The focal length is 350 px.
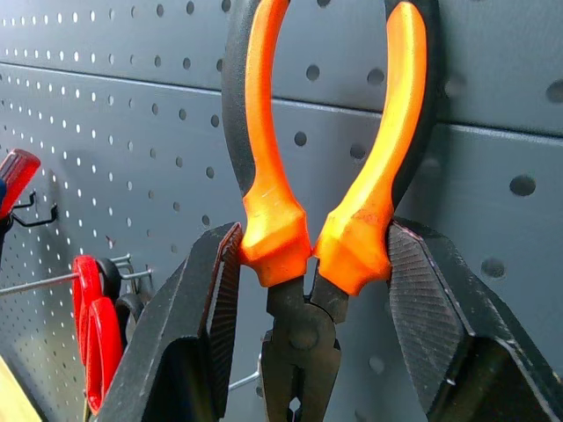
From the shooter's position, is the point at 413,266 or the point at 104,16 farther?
the point at 104,16

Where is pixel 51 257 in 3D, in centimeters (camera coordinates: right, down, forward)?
(-20.3, 4.3, 31.2)

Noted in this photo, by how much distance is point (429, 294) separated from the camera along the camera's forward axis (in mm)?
70

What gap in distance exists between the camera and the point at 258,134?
84 millimetres

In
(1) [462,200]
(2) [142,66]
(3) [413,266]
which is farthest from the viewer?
(2) [142,66]

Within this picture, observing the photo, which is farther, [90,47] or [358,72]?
[90,47]

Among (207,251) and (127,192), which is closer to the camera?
(207,251)

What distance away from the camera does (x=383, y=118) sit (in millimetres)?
91

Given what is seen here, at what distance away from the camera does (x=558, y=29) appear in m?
0.084

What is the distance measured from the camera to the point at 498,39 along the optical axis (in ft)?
0.296

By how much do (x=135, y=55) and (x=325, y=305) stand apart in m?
0.170

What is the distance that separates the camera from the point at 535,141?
9.0 cm

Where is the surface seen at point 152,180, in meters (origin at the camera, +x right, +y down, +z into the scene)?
(-0.069, -0.016, 0.195)

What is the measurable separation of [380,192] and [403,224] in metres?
0.010

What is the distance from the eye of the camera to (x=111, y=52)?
0.201 meters

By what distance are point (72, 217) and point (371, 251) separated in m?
0.258

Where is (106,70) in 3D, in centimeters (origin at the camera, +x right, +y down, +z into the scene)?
(-10.1, -8.3, 20.6)

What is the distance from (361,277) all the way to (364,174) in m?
0.026

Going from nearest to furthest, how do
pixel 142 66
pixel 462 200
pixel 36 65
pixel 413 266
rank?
pixel 413 266 → pixel 462 200 → pixel 142 66 → pixel 36 65

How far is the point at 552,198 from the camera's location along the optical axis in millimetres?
91

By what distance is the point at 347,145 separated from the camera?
121mm
